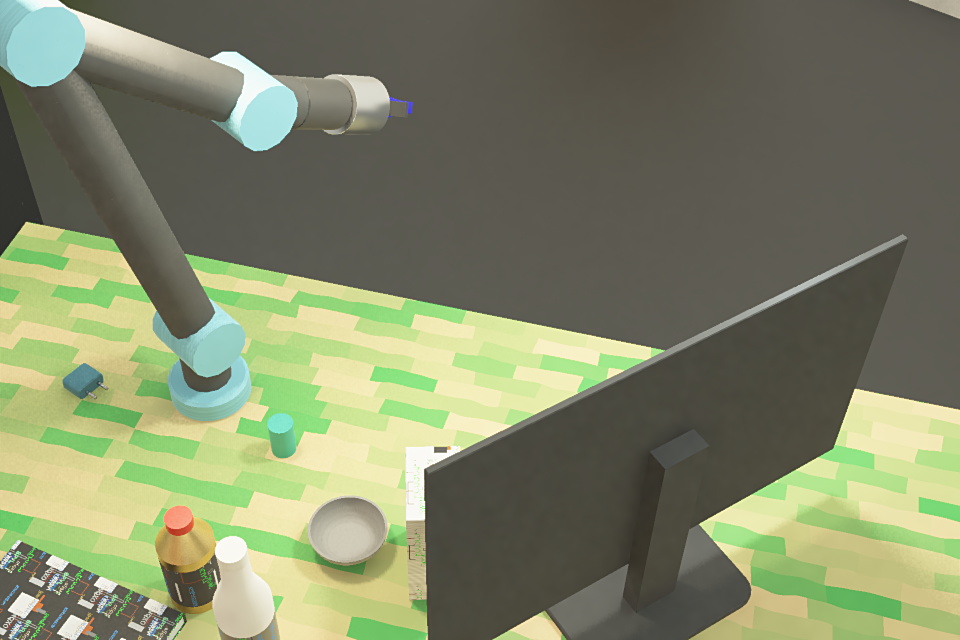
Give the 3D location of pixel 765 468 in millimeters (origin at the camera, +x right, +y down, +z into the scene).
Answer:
(323, 168, 1449)

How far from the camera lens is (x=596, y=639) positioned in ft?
4.654

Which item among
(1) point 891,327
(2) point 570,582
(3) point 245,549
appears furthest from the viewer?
(1) point 891,327

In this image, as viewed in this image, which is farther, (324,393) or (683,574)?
(324,393)

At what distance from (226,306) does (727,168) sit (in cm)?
156.4

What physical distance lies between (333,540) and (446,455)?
205mm

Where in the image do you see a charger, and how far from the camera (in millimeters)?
(83, 381), 1647 millimeters

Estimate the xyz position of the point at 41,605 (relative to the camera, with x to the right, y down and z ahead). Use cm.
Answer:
(-48.8, 31.8, 142.6)

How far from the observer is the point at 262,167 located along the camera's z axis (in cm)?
295.7

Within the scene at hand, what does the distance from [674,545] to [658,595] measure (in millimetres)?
96

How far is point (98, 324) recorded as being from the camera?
5.715ft

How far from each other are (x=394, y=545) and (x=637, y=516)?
31.9 cm

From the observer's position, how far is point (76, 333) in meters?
1.730

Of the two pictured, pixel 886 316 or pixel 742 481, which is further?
pixel 886 316

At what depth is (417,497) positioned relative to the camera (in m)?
1.362

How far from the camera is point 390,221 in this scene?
2839mm

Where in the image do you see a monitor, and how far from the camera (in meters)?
(645, 472), 1.287 meters

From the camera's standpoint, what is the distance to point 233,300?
1777 millimetres

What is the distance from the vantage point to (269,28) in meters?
3.337
